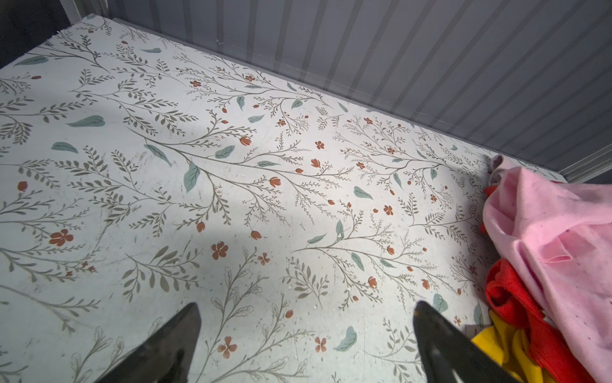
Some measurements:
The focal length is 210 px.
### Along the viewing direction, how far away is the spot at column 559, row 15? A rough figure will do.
About 36 cm

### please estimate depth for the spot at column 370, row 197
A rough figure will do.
About 32 cm

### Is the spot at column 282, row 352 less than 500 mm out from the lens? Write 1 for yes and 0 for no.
1

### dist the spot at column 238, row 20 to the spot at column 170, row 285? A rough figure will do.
About 42 cm

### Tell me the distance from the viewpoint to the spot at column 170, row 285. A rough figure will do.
About 19 cm

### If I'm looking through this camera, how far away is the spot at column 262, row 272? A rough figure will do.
About 22 cm

